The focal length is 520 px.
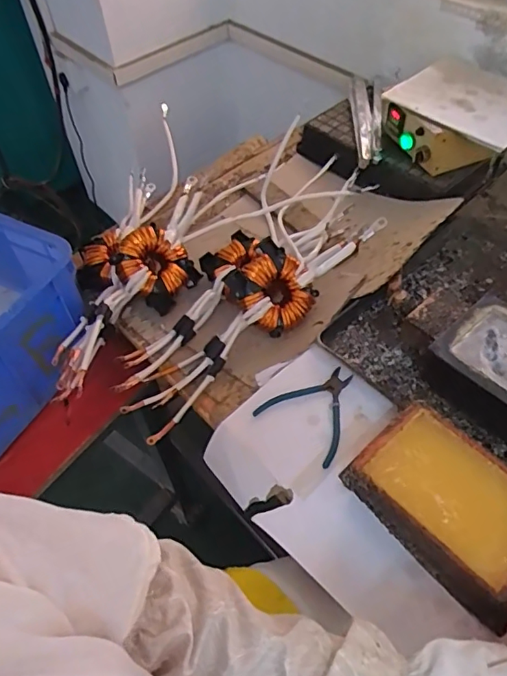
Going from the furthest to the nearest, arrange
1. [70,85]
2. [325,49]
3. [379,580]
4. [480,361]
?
[70,85] → [325,49] → [480,361] → [379,580]

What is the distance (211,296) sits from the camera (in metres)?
0.847

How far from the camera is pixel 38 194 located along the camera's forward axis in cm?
190.9

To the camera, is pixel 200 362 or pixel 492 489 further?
pixel 200 362

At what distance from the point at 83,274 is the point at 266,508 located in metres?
0.512

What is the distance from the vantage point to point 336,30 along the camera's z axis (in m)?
1.298

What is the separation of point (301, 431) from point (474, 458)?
0.216m

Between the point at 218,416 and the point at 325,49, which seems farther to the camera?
the point at 325,49

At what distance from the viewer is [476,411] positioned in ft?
2.238

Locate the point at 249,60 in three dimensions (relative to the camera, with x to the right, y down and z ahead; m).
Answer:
(-0.009, -0.683, 1.270)

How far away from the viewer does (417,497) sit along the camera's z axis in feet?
2.024

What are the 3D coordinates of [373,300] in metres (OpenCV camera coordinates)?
(0.187, -0.059, 0.803)

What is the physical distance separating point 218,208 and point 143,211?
5.86 inches

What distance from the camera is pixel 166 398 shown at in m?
0.775

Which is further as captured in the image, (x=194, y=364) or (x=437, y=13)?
(x=437, y=13)

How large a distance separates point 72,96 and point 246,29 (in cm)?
56.4

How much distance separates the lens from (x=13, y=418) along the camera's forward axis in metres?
0.803

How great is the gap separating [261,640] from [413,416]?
0.341 meters

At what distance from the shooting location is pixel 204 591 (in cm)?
39.6

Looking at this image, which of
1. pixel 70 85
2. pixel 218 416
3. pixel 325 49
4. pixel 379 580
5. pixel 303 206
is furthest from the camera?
pixel 70 85

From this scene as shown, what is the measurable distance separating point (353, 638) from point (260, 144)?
3.184 ft

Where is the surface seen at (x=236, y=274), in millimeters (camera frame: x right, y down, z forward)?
(-26, -98, 796)

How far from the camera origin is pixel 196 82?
4.422ft
